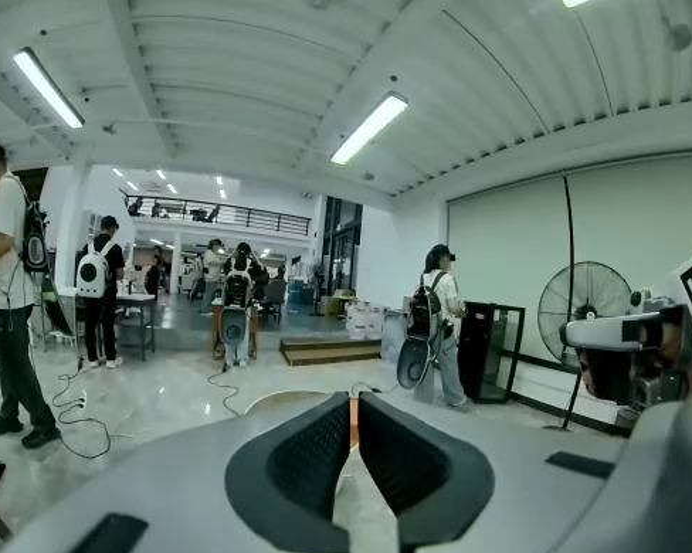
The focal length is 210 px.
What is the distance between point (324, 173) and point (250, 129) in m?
1.447

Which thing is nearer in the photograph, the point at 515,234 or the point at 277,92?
the point at 277,92

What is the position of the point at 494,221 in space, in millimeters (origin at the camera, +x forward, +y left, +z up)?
(2527, -2001, 759)

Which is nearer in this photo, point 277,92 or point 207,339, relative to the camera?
point 277,92

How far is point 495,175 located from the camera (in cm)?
222.3

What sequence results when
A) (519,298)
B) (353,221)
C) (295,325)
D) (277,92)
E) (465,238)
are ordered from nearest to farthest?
(277,92) → (519,298) → (465,238) → (295,325) → (353,221)

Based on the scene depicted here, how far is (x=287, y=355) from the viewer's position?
2799 mm

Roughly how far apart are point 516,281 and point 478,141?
1749 millimetres

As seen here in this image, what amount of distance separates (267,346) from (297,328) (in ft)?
2.158

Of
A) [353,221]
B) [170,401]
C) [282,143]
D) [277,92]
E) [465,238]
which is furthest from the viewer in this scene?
[353,221]

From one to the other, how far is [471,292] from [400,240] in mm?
1663

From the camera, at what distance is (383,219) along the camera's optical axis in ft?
14.595

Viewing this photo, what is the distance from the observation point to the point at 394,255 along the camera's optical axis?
4.060 meters

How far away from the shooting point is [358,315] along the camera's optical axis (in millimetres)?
3688

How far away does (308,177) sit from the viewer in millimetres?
3345

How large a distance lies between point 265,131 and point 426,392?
3353mm

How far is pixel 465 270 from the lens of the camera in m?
2.875

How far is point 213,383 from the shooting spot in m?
1.889

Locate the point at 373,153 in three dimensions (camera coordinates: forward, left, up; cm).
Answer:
(268.9, -36.7, 167.0)

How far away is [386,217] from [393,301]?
5.750 feet

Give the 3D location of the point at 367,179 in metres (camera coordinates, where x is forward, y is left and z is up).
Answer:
(2.694, -0.285, 1.285)

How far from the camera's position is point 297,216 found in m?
5.867

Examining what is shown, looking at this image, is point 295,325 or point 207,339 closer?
point 207,339
